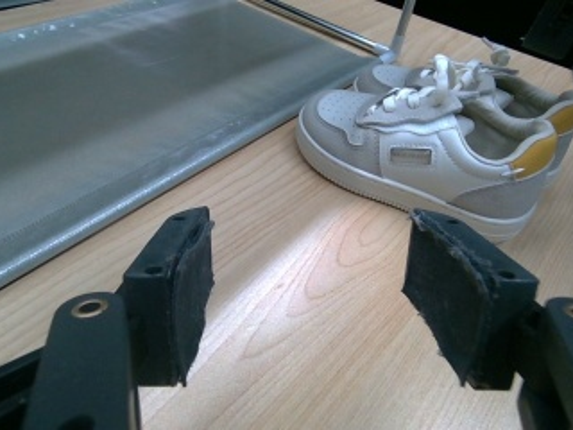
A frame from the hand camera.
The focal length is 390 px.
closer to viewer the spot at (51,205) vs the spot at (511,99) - the spot at (51,205)
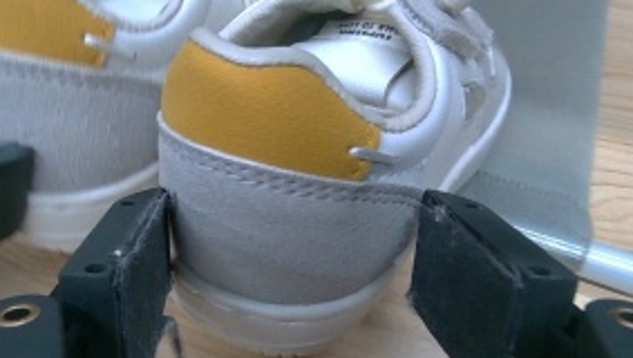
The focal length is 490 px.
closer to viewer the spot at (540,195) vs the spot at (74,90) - the spot at (74,90)
